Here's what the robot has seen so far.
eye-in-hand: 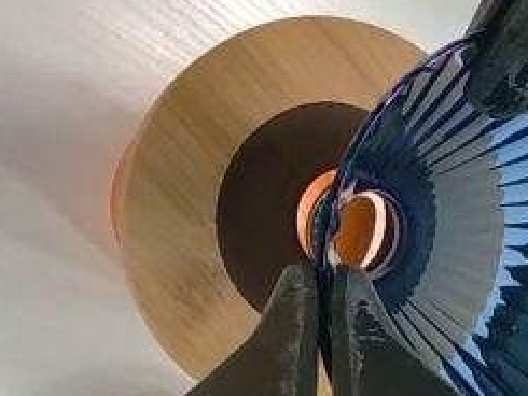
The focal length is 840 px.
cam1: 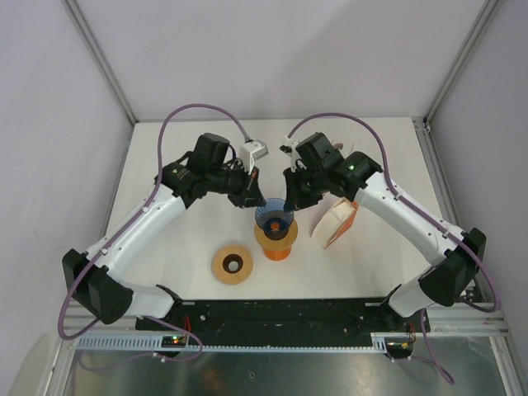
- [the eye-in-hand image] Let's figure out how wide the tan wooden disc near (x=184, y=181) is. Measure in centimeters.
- 4.8 cm.
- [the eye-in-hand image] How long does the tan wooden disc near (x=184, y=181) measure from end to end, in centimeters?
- 10.2 cm.
